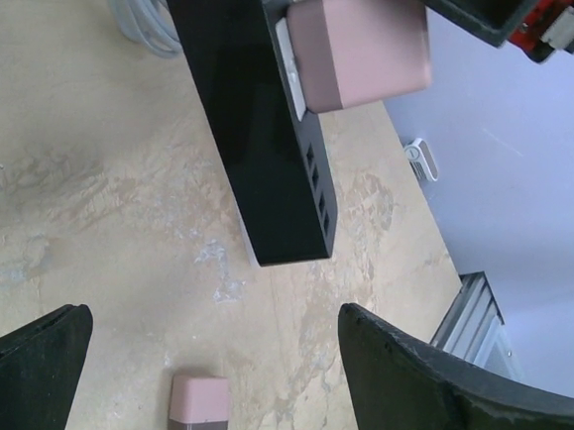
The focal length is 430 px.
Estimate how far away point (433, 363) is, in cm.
9.0
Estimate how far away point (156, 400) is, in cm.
32.2
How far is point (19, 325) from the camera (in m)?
0.273
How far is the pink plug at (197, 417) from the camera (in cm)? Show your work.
Actual size ~ 4.4 cm
Endpoints: (170, 415), (227, 420)
Size in the image = sqrt((227 - 170)**2 + (420 - 415)**2) = 57 px
Distance from the camera = focal length * actual size / size in the image = 430 * 4.4 / 57 = 33.2 cm
